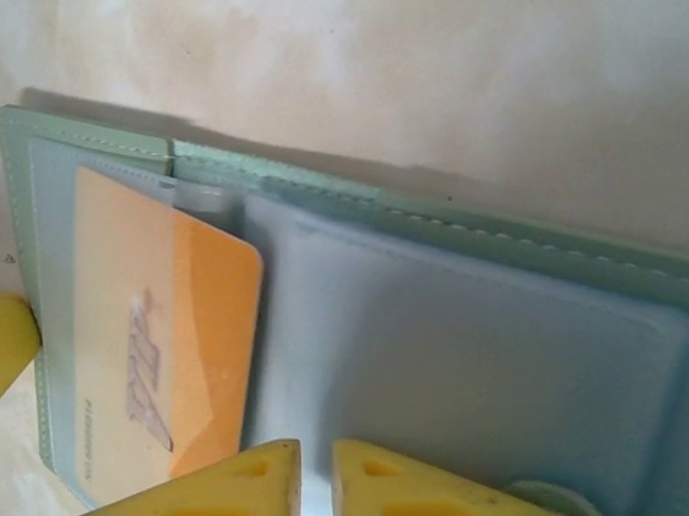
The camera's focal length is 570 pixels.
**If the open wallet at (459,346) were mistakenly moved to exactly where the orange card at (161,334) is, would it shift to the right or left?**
left

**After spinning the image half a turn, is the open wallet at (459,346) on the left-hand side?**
yes

